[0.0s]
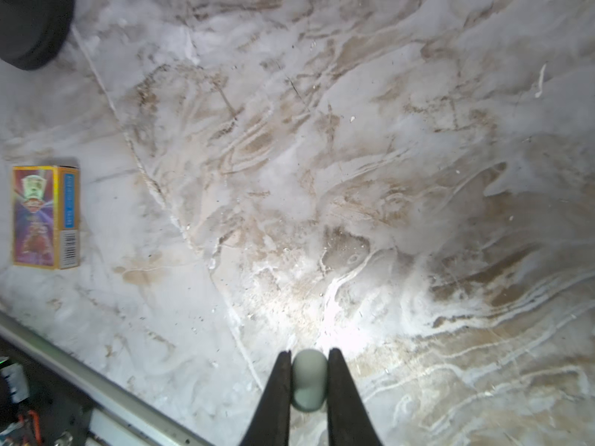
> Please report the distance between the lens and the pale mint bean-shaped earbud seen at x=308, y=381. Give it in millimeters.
83 millimeters.
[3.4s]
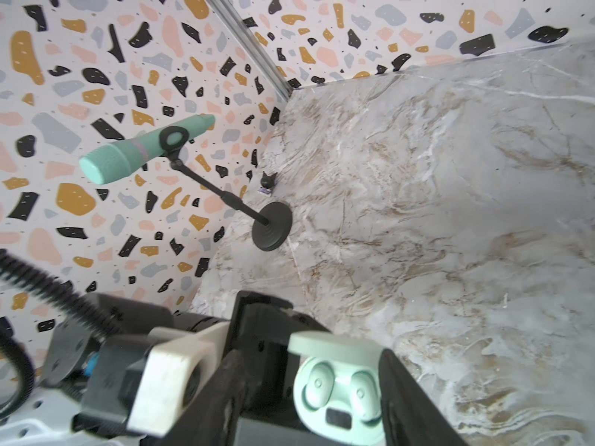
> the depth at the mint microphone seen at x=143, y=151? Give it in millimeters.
372 millimeters.
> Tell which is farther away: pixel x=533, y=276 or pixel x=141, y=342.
Pixel x=533, y=276.
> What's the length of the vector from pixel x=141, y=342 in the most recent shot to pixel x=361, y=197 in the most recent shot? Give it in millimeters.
428 millimeters.
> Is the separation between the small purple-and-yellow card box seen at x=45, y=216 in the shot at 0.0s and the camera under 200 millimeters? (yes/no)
No.
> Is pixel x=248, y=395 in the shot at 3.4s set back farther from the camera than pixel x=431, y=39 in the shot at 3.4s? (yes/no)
No.
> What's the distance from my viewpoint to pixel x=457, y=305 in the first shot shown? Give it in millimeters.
156 millimeters.
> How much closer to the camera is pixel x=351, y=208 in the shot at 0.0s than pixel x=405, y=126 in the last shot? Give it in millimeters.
313 millimeters.
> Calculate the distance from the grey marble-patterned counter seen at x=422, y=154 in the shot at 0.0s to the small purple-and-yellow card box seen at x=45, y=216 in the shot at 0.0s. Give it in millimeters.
324 millimeters.
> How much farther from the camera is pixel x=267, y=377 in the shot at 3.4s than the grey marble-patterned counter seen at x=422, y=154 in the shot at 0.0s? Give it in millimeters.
26 millimeters.
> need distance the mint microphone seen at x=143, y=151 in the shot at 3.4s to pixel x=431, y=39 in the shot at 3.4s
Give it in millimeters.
563 millimeters.
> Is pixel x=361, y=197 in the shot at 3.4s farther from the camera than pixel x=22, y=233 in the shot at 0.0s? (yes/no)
Yes.
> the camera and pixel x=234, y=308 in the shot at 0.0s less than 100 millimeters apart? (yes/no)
No.
